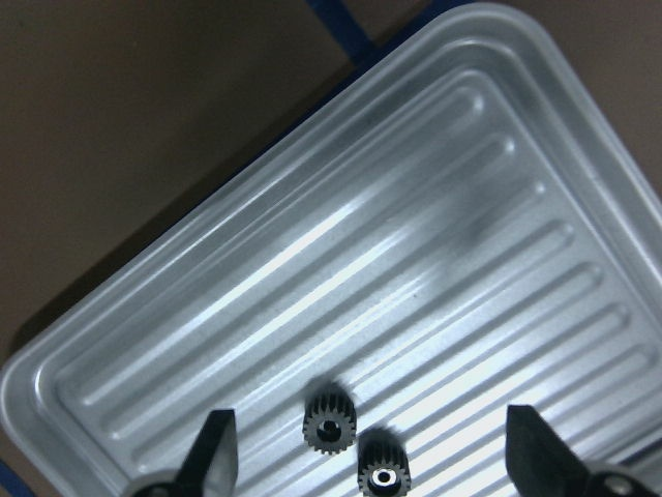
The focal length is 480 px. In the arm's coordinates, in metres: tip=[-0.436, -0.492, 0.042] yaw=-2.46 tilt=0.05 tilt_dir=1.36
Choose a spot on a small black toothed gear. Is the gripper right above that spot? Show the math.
Small black toothed gear: pixel (329, 419)
Where the gripper would land: (365, 369)
Error right in the picture ≈ -0.015 m
Error up in the picture ≈ -0.020 m
Picture right, in the arm's axes = (cos(yaw), sin(yaw)) = (cos(-2.46), sin(-2.46)) = (-0.777, -0.630)
Picture up, in the arm's axes = (-sin(yaw), cos(yaw)) = (0.630, -0.777)
Move = error right × picture right + error up × picture up = -0.015 × (-0.777, -0.630) + (-0.020) × (0.630, -0.777) = (-0.001, 0.025) m
New position = tip + move = (-0.436, -0.492) + (-0.001, 0.025) = (-0.437, -0.467) m
Length of the move = √((-0.001)² + 0.025²) = 0.025 m
Lined up (within 0.02 m)? 0.025 ≥ 0.02, so no
